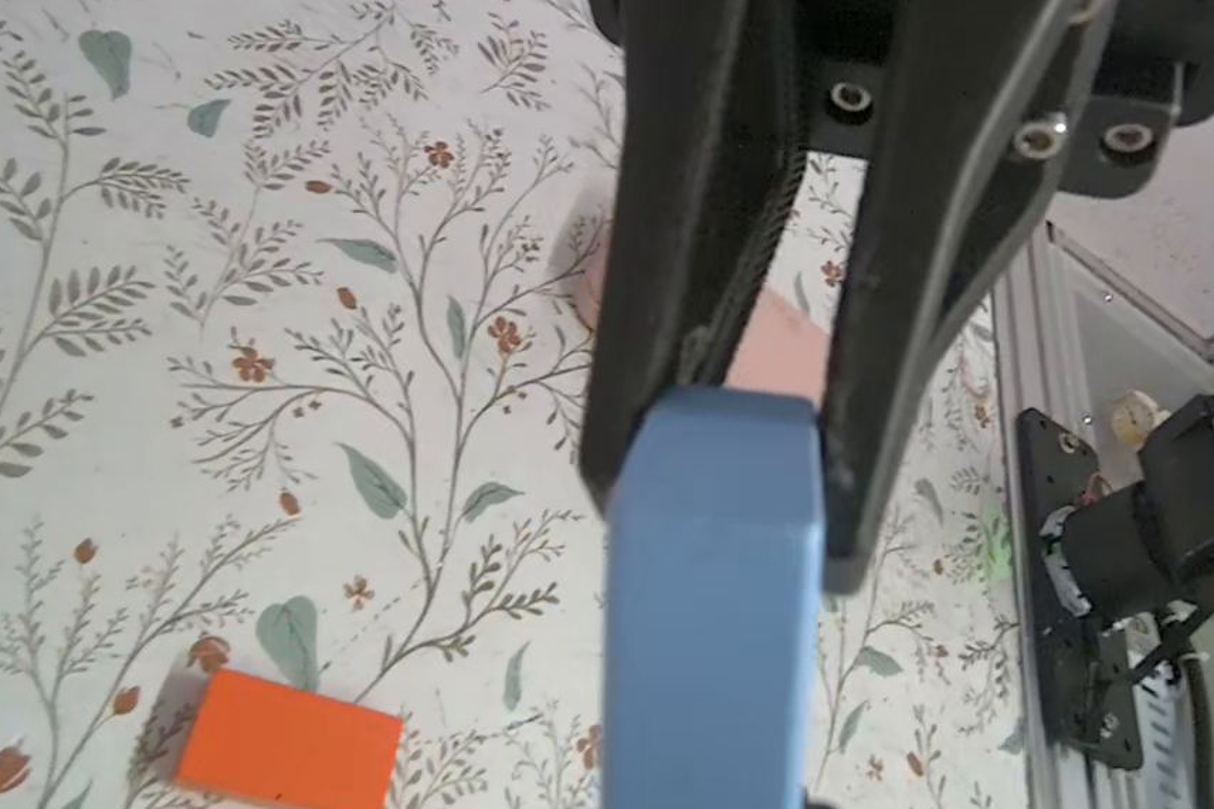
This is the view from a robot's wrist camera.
The orange block: how long in mm? Return JSON.

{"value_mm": 59}

